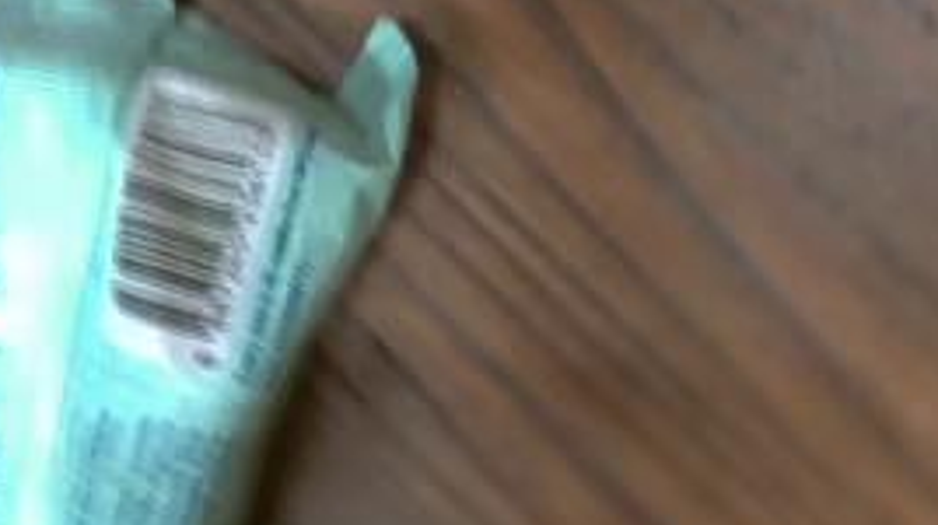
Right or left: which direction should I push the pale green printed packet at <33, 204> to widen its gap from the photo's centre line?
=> Left
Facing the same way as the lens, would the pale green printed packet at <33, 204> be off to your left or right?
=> Left
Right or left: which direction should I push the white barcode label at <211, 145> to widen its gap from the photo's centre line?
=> Left
